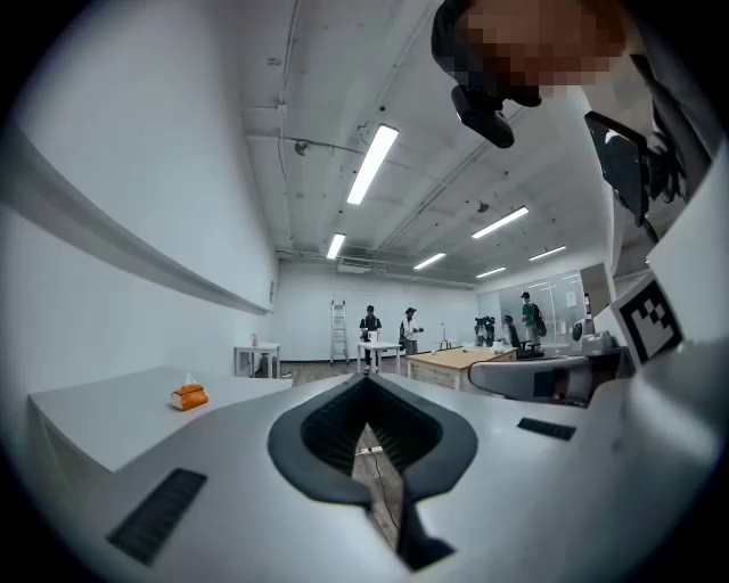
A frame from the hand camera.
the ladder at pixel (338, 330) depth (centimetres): 515
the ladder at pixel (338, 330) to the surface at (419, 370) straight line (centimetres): 268
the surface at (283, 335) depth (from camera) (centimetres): 451
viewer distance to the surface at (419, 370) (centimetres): 338
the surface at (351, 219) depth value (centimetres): 364
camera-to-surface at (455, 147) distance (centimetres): 184
